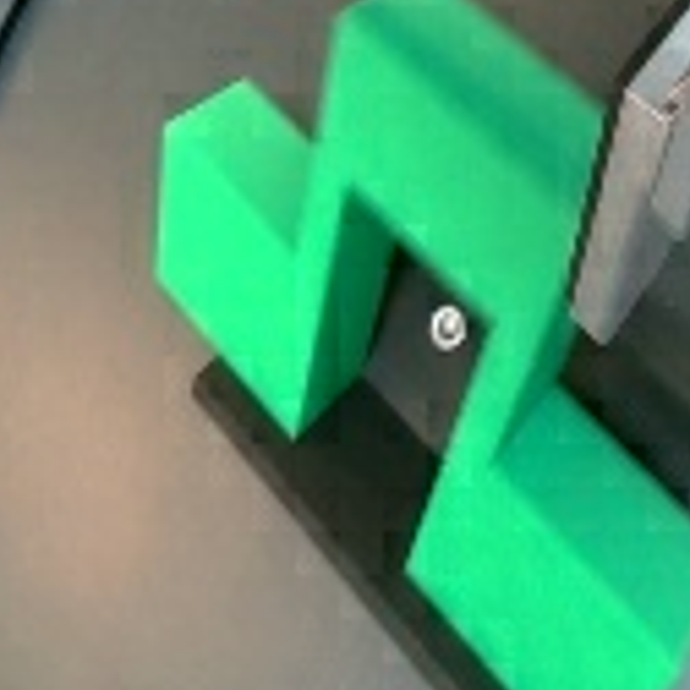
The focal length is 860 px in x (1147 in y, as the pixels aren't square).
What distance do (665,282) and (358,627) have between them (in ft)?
0.39

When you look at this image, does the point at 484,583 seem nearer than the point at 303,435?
Yes

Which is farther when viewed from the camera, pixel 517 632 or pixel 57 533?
pixel 57 533

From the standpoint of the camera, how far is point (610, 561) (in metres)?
0.19

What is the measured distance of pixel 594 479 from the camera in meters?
0.20

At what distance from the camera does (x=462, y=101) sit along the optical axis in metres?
0.17

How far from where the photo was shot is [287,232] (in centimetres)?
21.6

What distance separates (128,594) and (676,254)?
0.19m

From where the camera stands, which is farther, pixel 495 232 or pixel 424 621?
pixel 424 621

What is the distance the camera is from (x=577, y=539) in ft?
0.61

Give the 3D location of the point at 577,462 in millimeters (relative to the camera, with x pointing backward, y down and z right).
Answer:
(-198, 20, 54)

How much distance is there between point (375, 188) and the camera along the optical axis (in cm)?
18.5

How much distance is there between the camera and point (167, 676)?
0.945ft

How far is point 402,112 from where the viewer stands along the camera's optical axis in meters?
0.17

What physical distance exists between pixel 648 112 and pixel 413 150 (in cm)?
7.3

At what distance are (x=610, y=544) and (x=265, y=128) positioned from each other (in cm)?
12.3

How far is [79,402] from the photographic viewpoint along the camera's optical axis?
307mm

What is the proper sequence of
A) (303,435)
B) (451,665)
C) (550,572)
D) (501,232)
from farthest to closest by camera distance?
(303,435)
(451,665)
(550,572)
(501,232)

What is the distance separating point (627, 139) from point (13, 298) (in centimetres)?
26.5

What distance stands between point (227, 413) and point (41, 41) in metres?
0.15

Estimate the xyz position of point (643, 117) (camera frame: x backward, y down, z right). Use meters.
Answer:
(-0.105, -0.022, 0.038)

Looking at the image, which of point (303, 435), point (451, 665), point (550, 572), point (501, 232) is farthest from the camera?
point (303, 435)

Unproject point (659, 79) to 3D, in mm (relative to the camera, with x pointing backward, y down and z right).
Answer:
(-106, -25, 40)
